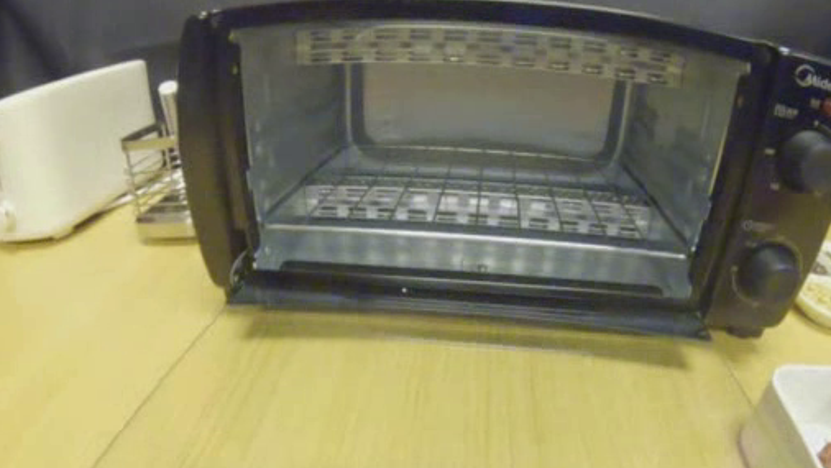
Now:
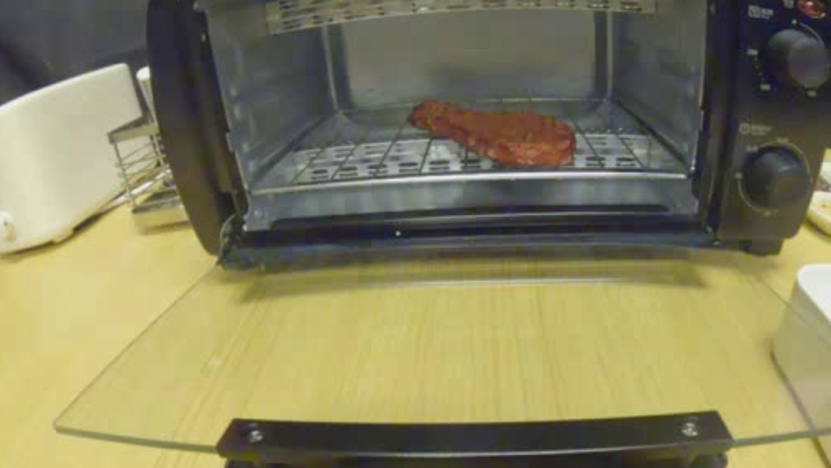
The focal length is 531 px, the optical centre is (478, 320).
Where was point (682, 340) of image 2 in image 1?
[658, 420]
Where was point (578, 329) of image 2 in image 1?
[564, 402]
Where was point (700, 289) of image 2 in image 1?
[681, 370]
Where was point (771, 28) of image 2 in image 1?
[792, 128]
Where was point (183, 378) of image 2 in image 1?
[190, 423]
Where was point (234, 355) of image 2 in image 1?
[236, 396]
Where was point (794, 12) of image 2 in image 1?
[818, 113]
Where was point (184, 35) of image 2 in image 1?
[216, 66]
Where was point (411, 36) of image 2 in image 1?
[434, 82]
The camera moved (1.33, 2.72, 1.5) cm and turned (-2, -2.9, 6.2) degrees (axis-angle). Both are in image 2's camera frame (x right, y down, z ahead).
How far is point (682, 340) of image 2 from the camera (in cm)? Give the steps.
Same point in image 1: (658, 420)
Lens distortion: too large to triangulate
Estimated depth ≈ 23.0 cm
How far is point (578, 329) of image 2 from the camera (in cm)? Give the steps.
Same point in image 1: (564, 402)
Lens distortion: too large to triangulate
Estimated depth ≈ 24.0 cm
